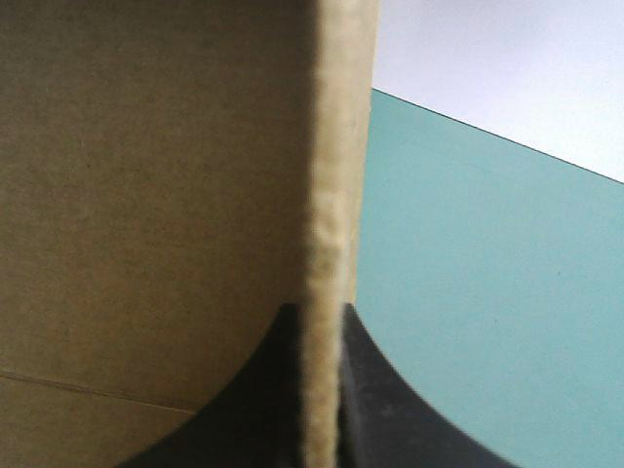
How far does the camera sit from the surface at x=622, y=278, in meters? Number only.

0.479

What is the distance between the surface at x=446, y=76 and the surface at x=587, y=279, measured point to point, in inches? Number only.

10.8

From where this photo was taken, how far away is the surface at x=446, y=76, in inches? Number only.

22.9

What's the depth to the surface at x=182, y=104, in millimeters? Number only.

152

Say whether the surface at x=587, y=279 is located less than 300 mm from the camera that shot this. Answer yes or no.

No.

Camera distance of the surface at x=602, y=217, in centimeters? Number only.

51.3

